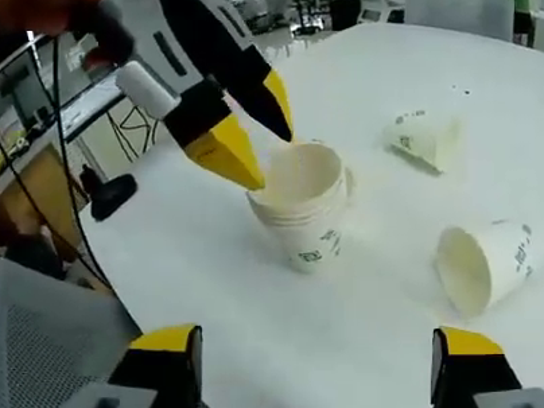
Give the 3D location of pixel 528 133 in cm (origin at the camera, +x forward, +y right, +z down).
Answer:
(29.1, 39.1, -10.7)

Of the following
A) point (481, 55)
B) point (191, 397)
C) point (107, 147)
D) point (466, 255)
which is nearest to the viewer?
point (191, 397)

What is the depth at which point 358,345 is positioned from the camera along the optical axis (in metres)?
0.196

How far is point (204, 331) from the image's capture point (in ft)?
0.790

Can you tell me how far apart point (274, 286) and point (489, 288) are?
0.603 feet

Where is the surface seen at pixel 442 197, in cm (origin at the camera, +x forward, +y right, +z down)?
(26.9, 18.6, -0.6)

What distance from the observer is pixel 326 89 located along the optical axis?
0.522m

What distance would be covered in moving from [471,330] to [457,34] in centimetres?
98.9

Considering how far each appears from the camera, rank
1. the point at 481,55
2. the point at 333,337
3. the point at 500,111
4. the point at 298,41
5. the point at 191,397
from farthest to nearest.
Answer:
the point at 298,41 > the point at 481,55 > the point at 500,111 > the point at 333,337 > the point at 191,397

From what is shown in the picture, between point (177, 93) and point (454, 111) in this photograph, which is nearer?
point (177, 93)

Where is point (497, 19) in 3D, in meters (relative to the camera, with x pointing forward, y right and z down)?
(0.582, 0.759, -0.653)

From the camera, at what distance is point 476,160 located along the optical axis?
289mm

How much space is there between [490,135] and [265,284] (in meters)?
0.372

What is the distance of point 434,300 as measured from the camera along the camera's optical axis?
7.83 inches

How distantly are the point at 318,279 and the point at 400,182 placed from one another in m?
0.152

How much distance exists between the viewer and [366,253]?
0.253 m

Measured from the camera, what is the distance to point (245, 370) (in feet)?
0.676

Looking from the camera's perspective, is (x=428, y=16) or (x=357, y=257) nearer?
(x=357, y=257)

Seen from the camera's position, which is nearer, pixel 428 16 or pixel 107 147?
pixel 428 16

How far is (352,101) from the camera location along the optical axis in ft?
1.518

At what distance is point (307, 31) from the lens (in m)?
3.832

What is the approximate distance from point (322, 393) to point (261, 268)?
0.134 meters

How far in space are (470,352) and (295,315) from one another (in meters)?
0.176
